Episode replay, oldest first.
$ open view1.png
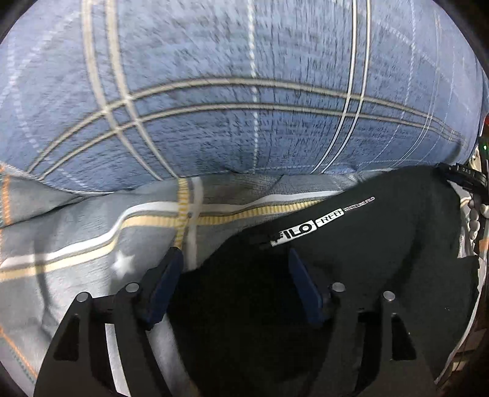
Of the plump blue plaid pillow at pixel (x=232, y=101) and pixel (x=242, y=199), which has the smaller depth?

Pretty sure it's the plump blue plaid pillow at pixel (x=232, y=101).

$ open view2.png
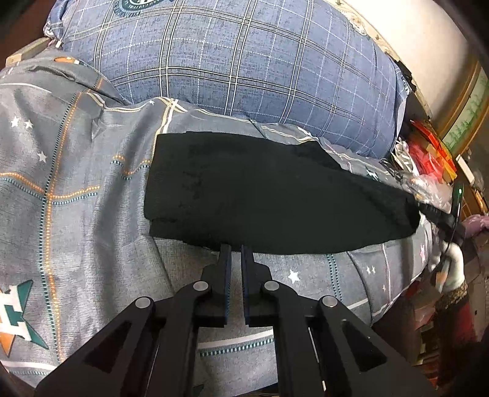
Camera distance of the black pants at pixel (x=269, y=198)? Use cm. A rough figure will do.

23 centimeters, roughly.

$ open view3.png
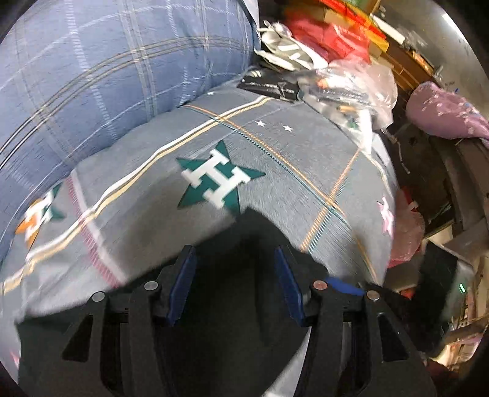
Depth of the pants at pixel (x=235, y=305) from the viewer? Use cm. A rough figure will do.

I'd estimate 16 centimeters.

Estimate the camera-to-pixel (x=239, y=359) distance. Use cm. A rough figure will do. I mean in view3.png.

Maybe 13 centimeters.

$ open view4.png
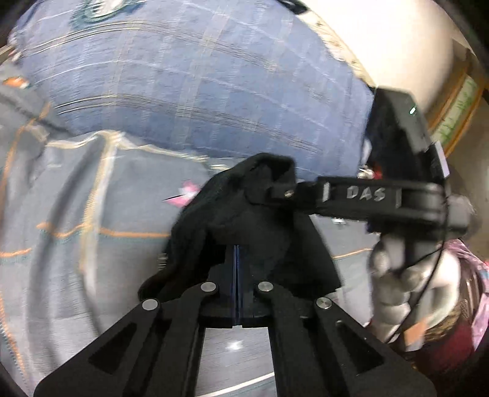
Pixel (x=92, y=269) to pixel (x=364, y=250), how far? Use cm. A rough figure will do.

~65 centimeters

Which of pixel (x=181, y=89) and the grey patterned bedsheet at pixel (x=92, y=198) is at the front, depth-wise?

Looks like the grey patterned bedsheet at pixel (x=92, y=198).

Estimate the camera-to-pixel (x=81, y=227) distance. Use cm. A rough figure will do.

Roughly 16 centimeters.

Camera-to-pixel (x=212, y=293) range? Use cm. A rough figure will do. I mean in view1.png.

I'd estimate 10 centimeters.

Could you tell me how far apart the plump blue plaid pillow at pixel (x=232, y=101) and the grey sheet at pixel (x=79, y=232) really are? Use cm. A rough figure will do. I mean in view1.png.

I get 16 centimeters.

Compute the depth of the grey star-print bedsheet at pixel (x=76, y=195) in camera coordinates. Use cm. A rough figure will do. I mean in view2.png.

The grey star-print bedsheet at pixel (x=76, y=195) sits about 17 centimeters away.

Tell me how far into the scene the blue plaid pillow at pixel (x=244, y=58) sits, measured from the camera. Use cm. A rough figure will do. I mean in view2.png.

Maybe 33 centimeters.

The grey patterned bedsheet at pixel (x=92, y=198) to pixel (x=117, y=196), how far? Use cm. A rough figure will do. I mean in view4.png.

approx 4 centimeters

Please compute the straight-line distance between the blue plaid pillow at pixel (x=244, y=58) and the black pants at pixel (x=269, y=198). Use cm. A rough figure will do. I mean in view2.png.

33 centimeters

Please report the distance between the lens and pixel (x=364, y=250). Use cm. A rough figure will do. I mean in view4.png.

Estimated at 47 centimeters.

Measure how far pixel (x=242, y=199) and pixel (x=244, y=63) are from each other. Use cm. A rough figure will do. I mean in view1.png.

About 10 centimeters.

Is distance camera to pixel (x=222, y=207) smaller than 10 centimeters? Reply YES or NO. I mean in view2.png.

NO

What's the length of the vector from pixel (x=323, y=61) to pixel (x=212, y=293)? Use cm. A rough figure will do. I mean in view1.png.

Roughly 16 centimeters in a straight line.

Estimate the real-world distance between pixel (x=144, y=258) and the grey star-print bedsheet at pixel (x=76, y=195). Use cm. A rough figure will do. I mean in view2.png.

Best guess: 13 centimeters.

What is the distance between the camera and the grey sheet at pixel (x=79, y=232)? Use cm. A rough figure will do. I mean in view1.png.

I'd say 12 centimeters.

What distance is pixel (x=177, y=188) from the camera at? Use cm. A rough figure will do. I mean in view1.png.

The depth is 13 centimeters.

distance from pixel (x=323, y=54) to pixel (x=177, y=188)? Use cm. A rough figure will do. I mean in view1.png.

Approximately 13 centimeters.

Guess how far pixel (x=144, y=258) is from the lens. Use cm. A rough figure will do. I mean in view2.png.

15 centimeters from the camera.

